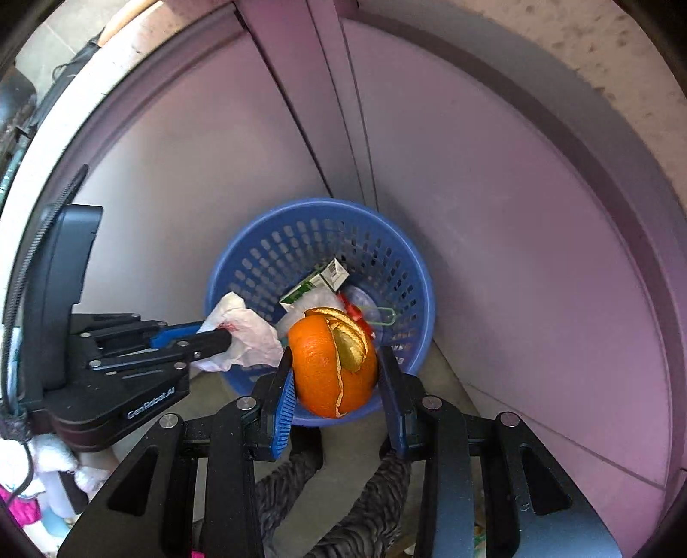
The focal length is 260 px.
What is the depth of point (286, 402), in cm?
8.6
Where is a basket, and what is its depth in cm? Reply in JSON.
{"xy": [241, 241], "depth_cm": 29.1}
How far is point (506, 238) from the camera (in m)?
0.136
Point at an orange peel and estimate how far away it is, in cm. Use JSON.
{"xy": [320, 369], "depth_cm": 9.7}
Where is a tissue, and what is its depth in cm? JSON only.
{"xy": [251, 331], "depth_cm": 18.2}
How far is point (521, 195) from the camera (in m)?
0.100
